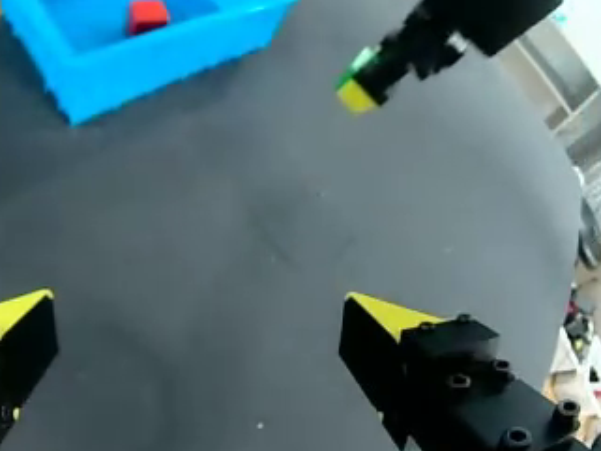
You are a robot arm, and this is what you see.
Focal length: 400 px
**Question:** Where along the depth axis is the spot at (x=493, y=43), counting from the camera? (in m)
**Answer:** 0.178 metres

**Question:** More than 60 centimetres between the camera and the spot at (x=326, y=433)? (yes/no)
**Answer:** no

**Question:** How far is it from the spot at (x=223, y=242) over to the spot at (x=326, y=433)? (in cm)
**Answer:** 15.8 centimetres

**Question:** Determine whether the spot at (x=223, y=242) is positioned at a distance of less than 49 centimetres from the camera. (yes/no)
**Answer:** yes

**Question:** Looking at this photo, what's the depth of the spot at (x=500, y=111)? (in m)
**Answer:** 0.597 metres

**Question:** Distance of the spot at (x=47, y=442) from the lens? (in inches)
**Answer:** 6.6 inches

